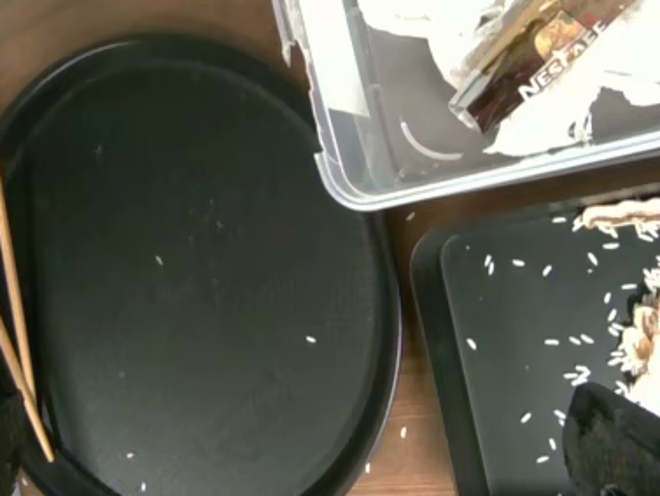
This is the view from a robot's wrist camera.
Operator: Lateral shift needed to align the end effector with the shallow black tray at column 512, row 309?
(A) left: 11.9 centimeters (B) right: 11.9 centimeters
Robot: B
Operator: What's the approach distance from the fingertips to the shallow black tray at column 512, row 309?
(A) 18.7 centimeters (B) 7.4 centimeters (C) 11.8 centimeters
Robot: A
